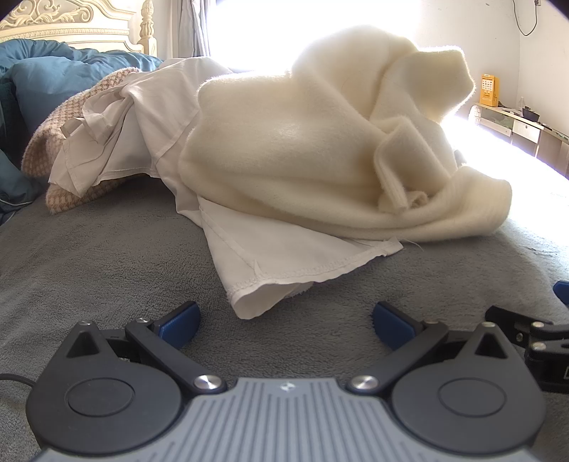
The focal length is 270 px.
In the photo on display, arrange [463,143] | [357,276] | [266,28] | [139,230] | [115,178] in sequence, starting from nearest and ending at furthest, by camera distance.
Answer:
[357,276] → [139,230] → [115,178] → [463,143] → [266,28]

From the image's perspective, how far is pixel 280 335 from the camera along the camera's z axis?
0.484 feet

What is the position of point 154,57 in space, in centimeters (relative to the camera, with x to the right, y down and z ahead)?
(-48.4, -67.6, 70.4)

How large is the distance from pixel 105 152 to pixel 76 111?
0.178 meters

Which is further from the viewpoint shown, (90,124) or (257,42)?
(257,42)

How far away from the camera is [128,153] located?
0.300 meters

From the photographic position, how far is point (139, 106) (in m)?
0.279

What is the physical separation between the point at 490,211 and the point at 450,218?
0.043 m

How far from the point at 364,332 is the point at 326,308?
29 mm

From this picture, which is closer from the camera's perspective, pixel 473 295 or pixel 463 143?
pixel 473 295

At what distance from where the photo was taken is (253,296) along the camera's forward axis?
136 millimetres

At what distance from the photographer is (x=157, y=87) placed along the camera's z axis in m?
0.297

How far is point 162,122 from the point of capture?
0.952ft

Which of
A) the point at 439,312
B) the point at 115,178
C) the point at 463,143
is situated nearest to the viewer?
the point at 439,312

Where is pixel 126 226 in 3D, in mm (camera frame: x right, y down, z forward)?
(-178, -19, 257)

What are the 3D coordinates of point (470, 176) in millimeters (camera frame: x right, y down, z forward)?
(180, -66, 212)

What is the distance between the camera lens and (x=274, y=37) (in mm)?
2002

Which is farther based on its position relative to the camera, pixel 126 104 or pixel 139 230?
pixel 126 104

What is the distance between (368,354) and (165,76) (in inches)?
16.46

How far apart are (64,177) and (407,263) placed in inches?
17.88

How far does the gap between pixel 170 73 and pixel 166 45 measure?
183.6cm

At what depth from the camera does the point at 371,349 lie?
134 millimetres

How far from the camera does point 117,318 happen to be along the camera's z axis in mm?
157
